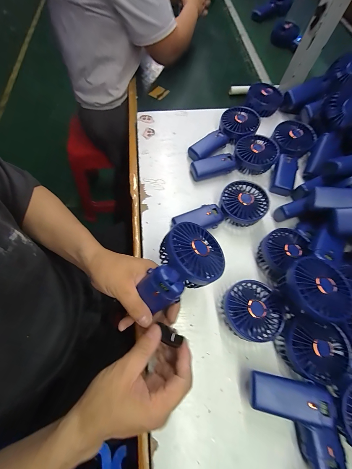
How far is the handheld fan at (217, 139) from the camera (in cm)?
49.0
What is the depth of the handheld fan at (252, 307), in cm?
33.4
